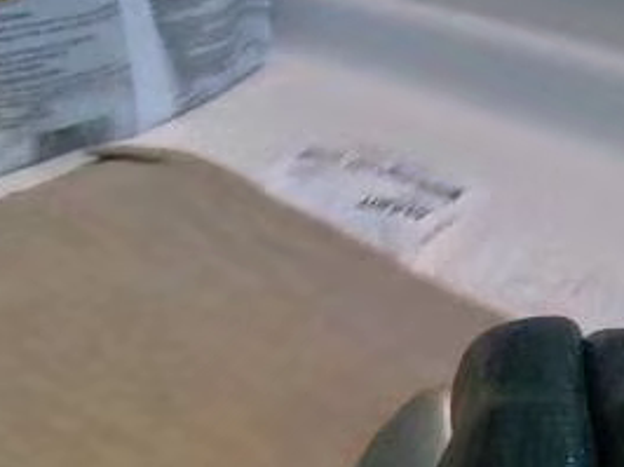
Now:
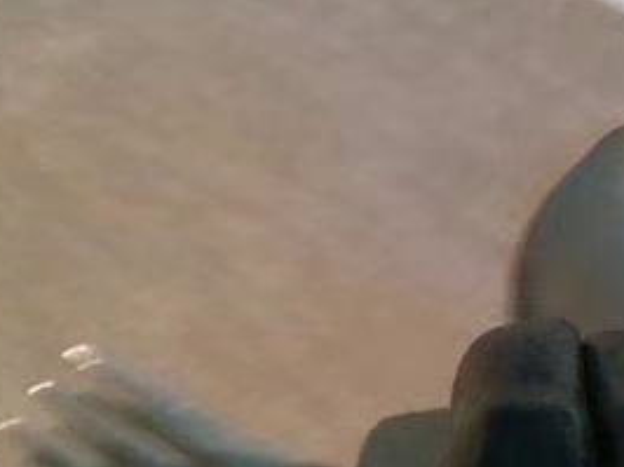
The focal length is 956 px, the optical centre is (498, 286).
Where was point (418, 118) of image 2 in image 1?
[275, 371]
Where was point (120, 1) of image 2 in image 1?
[27, 258]
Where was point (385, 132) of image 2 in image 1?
[247, 381]
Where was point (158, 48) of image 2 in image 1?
[57, 301]
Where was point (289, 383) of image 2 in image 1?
out of view
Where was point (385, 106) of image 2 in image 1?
[248, 360]
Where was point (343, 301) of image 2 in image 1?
out of view
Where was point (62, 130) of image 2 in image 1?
out of view
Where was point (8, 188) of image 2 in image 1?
out of view
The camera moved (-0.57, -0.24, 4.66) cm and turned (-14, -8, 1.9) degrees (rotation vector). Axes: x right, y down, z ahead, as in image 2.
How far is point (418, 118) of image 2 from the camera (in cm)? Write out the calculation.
Match in image 1: (275, 371)
Lens distortion: small
Corrected for the turn = (275, 371) rotated by (14, 8, -1.9) degrees = (411, 141)
Shift in y = 141 - 118 = 23 px
Pixels from centre = 141 - 286 = -145 px
Depth = (focal length * move down - pixels from centre * move ahead) / shift = (956 * (-0.24) - (-145) * 4.66) / 23 = (-229.44 - (-675.7)) / 23 = 446.26 / 23 = 19.4 cm
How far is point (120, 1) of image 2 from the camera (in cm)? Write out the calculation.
Match in image 1: (27, 258)
Lens distortion: small
Corrected for the turn = (27, 258) rotated by (14, 8, -1.9) degrees = (166, 39)
Shift in x = 166 - 120 = 46 px
Pixels from centre = 166 - 498 = -332 px
Depth = (focal length * move right - pixels from centre * move ahead) / shift = (956 * (-0.57) - (-332) * 4.66) / 46 = (-544.92 - (-1547.12)) / 46 = 1002.2 / 46 = 21.8 cm
